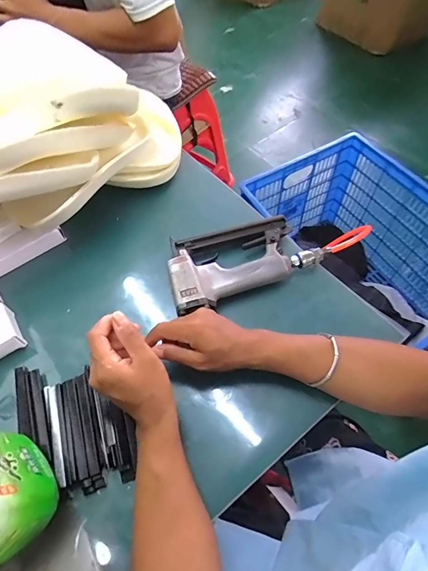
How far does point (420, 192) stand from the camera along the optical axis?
1.076 meters

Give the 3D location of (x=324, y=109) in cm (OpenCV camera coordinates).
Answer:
(71.4, -113.2, 220.9)

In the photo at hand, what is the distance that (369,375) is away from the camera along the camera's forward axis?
366 millimetres

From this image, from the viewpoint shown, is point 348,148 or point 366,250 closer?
point 348,148

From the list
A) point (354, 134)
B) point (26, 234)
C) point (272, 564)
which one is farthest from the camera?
point (354, 134)

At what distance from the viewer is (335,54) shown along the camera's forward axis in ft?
7.405

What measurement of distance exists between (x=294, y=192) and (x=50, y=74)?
0.923 metres

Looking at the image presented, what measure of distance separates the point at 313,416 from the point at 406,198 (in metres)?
1.007

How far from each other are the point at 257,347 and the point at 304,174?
0.978 m

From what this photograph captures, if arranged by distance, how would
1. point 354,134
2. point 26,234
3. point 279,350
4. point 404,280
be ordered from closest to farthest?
1. point 279,350
2. point 26,234
3. point 354,134
4. point 404,280

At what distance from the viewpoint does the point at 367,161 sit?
118.2 centimetres

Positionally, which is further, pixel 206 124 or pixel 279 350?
pixel 206 124

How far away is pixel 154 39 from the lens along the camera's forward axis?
2.357ft

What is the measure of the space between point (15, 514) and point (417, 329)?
1328 mm

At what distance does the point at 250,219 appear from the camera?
1.902ft

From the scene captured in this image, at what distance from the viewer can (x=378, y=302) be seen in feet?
4.280

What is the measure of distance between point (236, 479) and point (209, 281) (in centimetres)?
23.5

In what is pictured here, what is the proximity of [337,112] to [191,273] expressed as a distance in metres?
2.096

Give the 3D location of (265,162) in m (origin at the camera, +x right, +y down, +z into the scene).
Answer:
(0.264, -0.629, 1.758)

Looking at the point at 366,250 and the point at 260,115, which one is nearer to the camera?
the point at 366,250

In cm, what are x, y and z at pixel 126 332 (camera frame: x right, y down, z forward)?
(-8.9, 4.7, 34.6)

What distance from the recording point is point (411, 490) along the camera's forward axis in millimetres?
304

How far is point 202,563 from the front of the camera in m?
0.299
